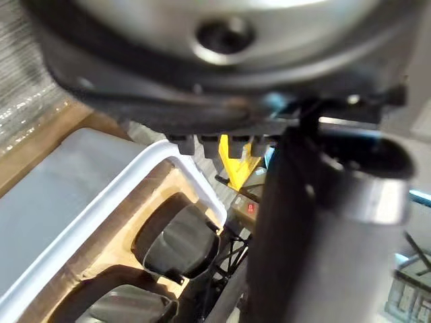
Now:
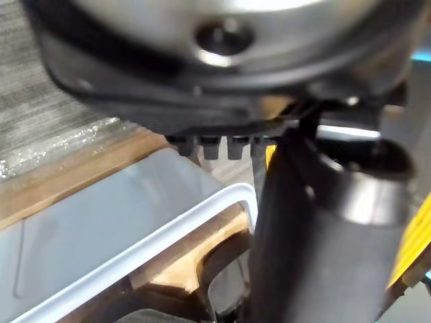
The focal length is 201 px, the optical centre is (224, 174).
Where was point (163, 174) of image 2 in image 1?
[81, 154]
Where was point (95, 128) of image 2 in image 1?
out of view
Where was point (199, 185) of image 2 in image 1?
[119, 154]
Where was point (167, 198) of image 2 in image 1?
[88, 177]
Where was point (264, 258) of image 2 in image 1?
on the gripper
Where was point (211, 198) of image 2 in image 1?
[133, 162]
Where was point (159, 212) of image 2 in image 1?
[81, 194]
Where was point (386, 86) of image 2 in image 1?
on the gripper
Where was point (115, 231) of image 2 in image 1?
[38, 228]
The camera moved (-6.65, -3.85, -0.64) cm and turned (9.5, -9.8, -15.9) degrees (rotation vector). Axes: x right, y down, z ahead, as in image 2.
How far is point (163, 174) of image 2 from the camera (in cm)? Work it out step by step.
Match in image 1: (81, 154)
Lens distortion: small
Corrected for the turn = (81, 154) rotated by (-9.5, 9.8, 15.9) degrees = (134, 158)
Parallax in x = 134 - 163 = -29 px
Pixels from centre = 134 - 224 = -90 px
Depth = (focal length × move right - pixels from centre × move ahead) / parallax = (201 × (-6.65) - (-90) × (-0.64)) / (-29) = (-1336.65 - 57.6) / (-29) = -1394.25 / (-29) = 48.1 cm
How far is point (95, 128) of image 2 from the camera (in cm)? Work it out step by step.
Match in image 1: out of view, so can't triangulate
Depth by eye ≈ 66.9 cm
